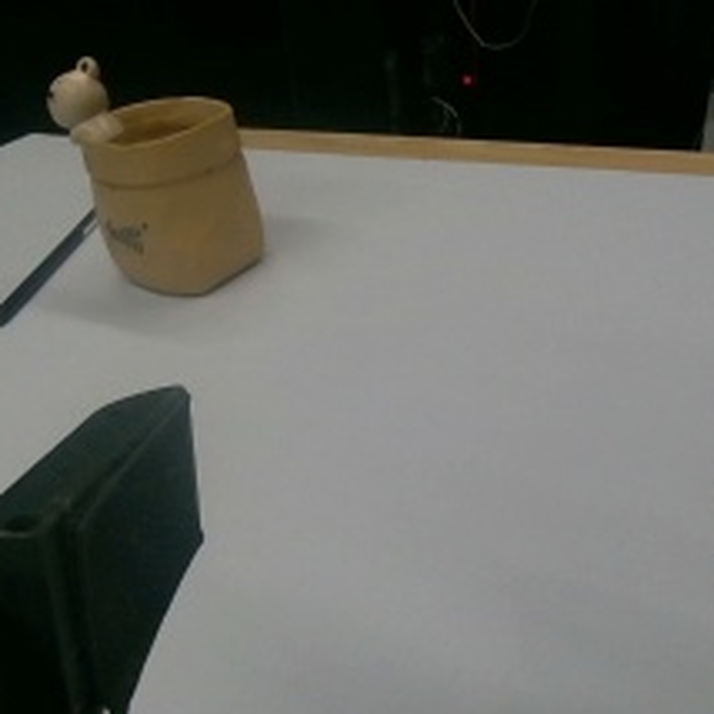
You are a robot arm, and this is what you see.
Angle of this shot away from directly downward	57 degrees
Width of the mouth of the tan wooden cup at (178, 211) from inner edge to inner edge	64 mm
